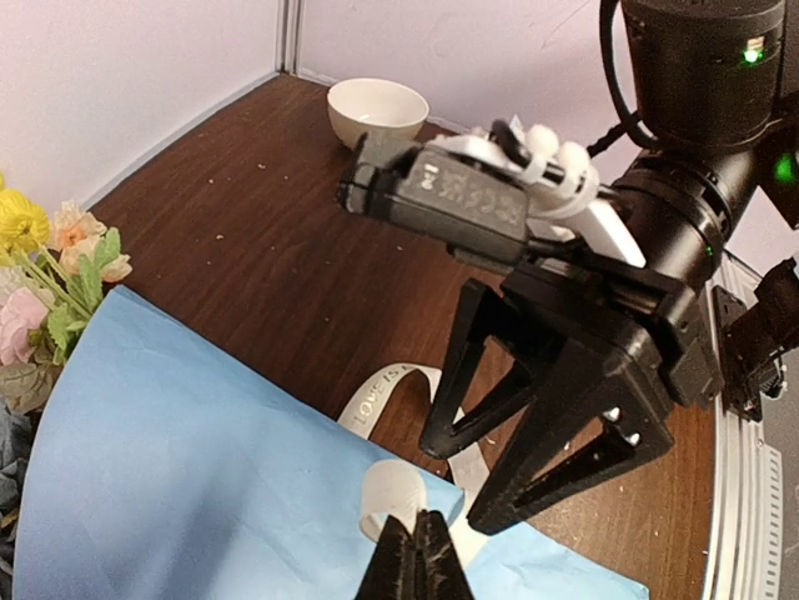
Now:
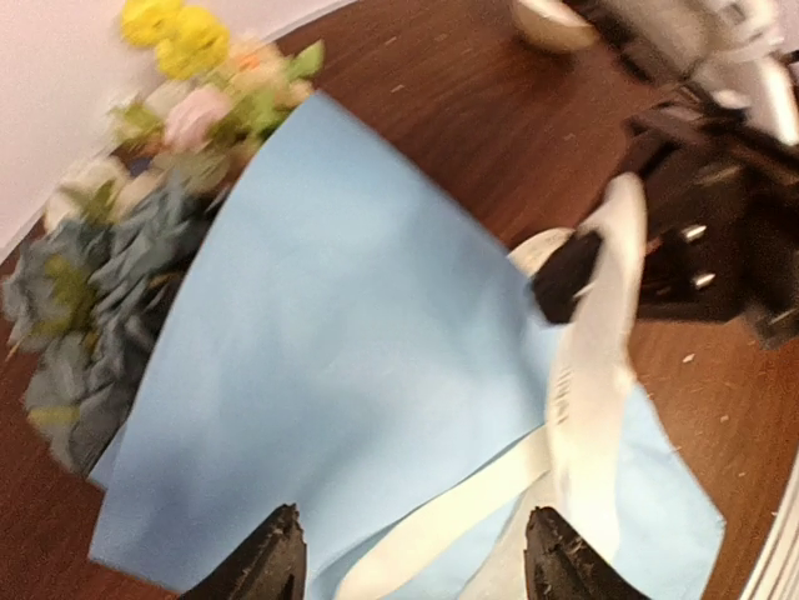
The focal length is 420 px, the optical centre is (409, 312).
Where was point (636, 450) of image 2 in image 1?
[520, 570]
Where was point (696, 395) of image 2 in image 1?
hidden
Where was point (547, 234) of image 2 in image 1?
[385, 370]
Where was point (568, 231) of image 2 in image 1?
[410, 357]
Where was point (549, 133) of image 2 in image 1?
[379, 249]
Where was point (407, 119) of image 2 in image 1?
[231, 271]
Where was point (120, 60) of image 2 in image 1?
out of view
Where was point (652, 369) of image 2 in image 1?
hidden
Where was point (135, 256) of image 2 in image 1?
out of view
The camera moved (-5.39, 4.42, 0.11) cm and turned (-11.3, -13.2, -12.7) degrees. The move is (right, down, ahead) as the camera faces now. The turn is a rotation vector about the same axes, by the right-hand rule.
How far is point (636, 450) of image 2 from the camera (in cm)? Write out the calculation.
Same point in image 1: (520, 570)
Lens distortion: too large to triangulate
Depth: about 22.7 cm
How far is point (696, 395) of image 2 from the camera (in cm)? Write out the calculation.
Same point in image 1: hidden, so can't triangulate
Depth: about 28.6 cm
